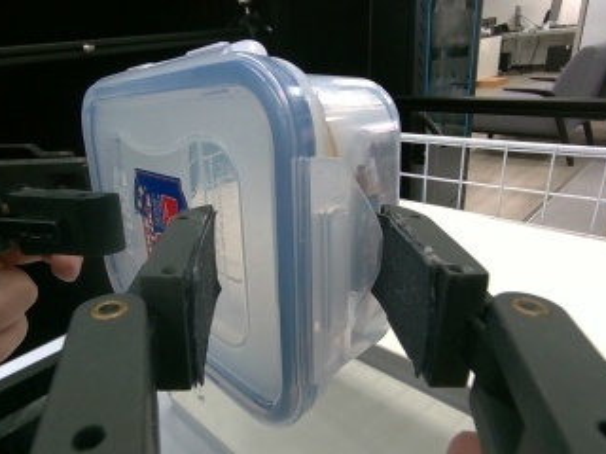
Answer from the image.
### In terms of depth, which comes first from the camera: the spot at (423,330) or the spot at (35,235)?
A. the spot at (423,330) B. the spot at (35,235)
A

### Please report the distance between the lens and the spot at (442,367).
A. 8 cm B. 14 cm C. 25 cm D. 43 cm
A

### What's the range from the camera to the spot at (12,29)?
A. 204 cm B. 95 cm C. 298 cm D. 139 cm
B

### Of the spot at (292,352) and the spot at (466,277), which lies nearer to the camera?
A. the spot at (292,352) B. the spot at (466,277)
B

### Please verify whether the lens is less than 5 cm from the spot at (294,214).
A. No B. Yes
A

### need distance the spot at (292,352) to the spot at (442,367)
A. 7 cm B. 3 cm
B

